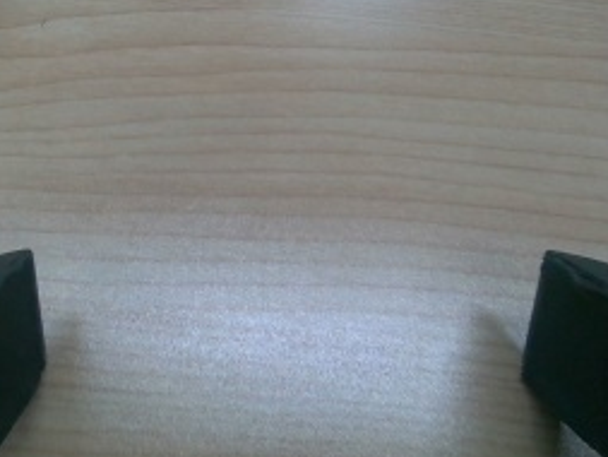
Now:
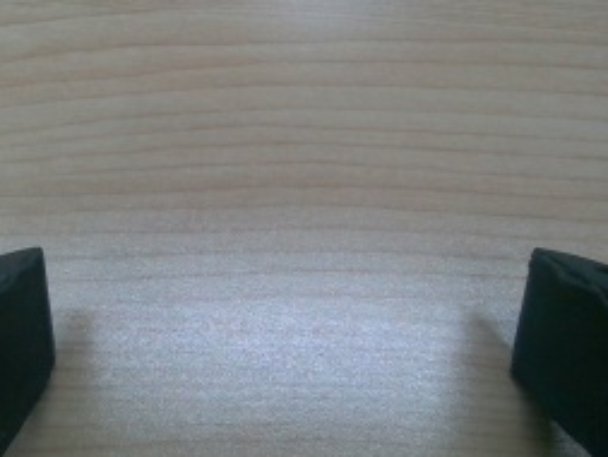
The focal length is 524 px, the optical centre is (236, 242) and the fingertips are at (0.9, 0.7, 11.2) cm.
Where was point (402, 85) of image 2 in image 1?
[471, 98]
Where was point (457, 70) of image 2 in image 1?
[529, 86]
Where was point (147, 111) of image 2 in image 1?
[211, 112]
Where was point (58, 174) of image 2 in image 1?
[120, 172]
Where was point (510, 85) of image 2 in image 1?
[584, 103]
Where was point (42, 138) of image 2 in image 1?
[104, 134]
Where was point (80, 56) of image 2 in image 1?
[142, 52]
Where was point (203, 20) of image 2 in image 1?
[268, 21]
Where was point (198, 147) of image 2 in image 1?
[262, 152]
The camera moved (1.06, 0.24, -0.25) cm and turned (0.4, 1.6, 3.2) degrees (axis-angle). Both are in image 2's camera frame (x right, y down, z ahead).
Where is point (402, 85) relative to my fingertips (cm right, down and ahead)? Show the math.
In image 1: (471, 98)
Lens distortion: small
Without the rotation = (471, 98) rotated by (-0.4, -1.6, -3.2) degrees = (445, 91)
Disparity in x = 445 - 402 = 43 px
Pixels from centre = 445 - 236 = 209 px
Depth = (focal length · move right - pixels from centre · move ahead) / disparity = (524 · 1.06 - 209 · (-0.25)) / 43 = (555.44 - (-52.25)) / 43 = 607.69 / 43 = 14.1 cm
Right of the camera = (x - centre x) · depth / focal length = (402 - 236) · 14.1 / 524 = 4.5 cm
Down from the camera = (y - centre y) · depth / focal length = (85 - 242) · 14.1 / 524 = -4.2 cm
Offset = (right, down, depth) - fingertips = (4.5, -4.2, 14.1) - (0.9, 0.7, 11.2) = (3.6, -4.9, 2.9) cm
Would the fingertips close on that exact spot? no
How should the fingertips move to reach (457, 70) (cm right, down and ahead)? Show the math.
In image 1: (529, 86)
Lens distortion: small
Without the rotation = (529, 86) rotated by (-0.4, -1.6, -3.2) degrees = (501, 77)
Disparity in x = 501 - 457 = 44 px
Pixels from centre = 501 - 236 = 265 px
Depth = (focal length · move right - pixels from centre · move ahead) / disparity = (524 · 1.06 - 265 · (-0.25)) / 44 = (555.44 - (-66.25)) / 44 = 621.69 / 44 = 14.1 cm
Right of the camera = (x - centre x) · depth / focal length = (457 - 236) · 14.1 / 524 = 5.9 cm
Down from the camera = (y - centre y) · depth / focal length = (70 - 242) · 14.1 / 524 = -4.6 cm
Offset = (right, down, depth) - fingertips = (5.9, -4.6, 14.1) - (0.9, 0.7, 11.2) = (5.0, -5.3, 2.9) cm
Would the fingertips close on that exact spot? no
